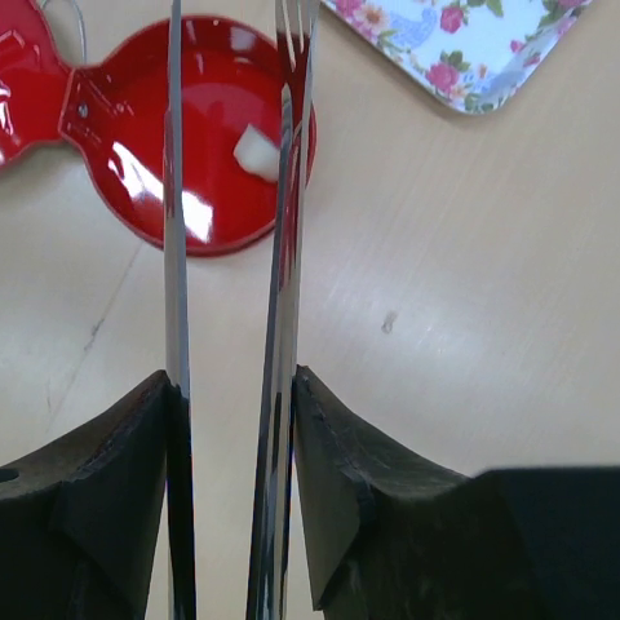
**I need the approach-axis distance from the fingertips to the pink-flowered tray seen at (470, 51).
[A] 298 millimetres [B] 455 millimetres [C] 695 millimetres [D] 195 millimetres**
[D] 195 millimetres

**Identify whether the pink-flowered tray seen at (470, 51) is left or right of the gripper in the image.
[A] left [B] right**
[B] right

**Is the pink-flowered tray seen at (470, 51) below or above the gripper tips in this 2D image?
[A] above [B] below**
[A] above

